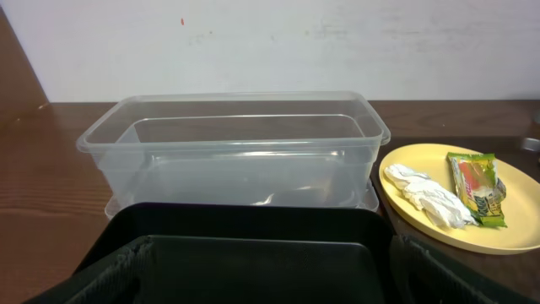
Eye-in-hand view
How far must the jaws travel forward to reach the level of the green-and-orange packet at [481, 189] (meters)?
about 0.212 m

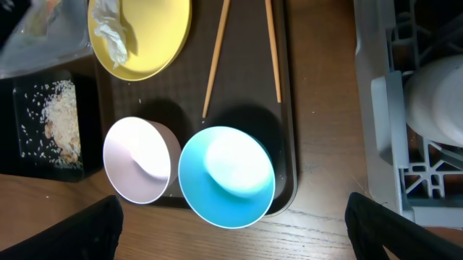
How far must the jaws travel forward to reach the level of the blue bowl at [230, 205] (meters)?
about 0.161 m

